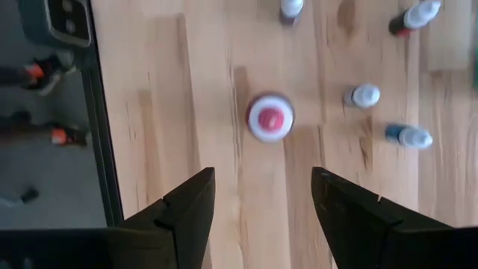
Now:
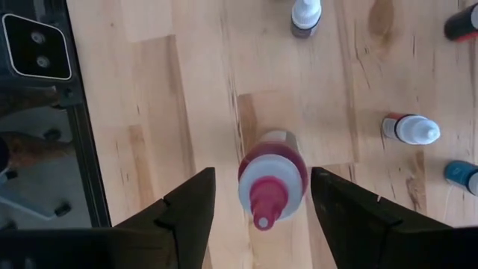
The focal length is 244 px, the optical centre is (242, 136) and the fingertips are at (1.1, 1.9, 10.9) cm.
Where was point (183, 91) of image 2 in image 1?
[189, 63]
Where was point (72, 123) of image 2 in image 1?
[86, 86]
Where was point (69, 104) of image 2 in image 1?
[85, 68]
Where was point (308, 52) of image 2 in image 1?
[292, 36]
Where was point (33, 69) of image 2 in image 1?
[64, 31]
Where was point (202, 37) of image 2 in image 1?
[207, 18]
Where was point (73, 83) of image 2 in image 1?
[89, 50]
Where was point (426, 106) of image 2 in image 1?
[374, 81]
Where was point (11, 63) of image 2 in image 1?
[48, 23]
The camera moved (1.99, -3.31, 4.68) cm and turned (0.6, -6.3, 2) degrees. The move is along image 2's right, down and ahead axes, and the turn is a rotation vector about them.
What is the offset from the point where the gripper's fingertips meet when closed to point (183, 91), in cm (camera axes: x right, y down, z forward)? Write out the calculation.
Match in image 1: (189, 63)
Lens distortion: small
With the camera's turn undone = (189, 63) rotated by (-0.6, 6.3, -2) degrees = (214, 68)
Shift in x = 214 - 183 = 31 px
Pixels from centre = 214 - 242 = -28 px
Depth = (focal length * move right - pixels from centre * move ahead) / shift = (244 * 1.99 - (-28) * 4.68) / 31 = (485.56 - (-131.04)) / 31 = 616.6 / 31 = 19.9 cm
Right of the camera = (x - centre x) * depth / focal length = (183 - 242) * 19.9 / 244 = -4.8 cm
Down from the camera = (y - centre y) * depth / focal length = (91 - 136) * 19.9 / 244 = -3.7 cm
Offset = (right, down, depth) - fingertips = (-4.8, -3.7, 19.9) - (1.1, 1.9, 10.9) = (-5.9, -5.6, 9.0) cm
Between the fingers? no
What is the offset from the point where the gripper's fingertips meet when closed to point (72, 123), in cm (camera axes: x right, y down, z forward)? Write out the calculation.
Match in image 1: (86, 86)
Lens distortion: small
With the camera's turn undone = (86, 86) rotated by (-0.6, 6.3, -2) degrees = (120, 96)
Shift in x = 120 - 72 = 48 px
Pixels from centre = 120 - 242 = -122 px
Depth = (focal length * move right - pixels from centre * move ahead) / shift = (244 * 1.99 - (-122) * 4.68) / 48 = (485.56 - (-570.96)) / 48 = 1056.52 / 48 = 22.0 cm
Right of the camera ≈ -15.5 cm
Down from the camera ≈ -1.1 cm
Offset = (right, down, depth) - fingertips = (-15.5, -1.1, 22.0) - (1.1, 1.9, 10.9) = (-16.6, -3.0, 11.1) cm
Between the fingers? no
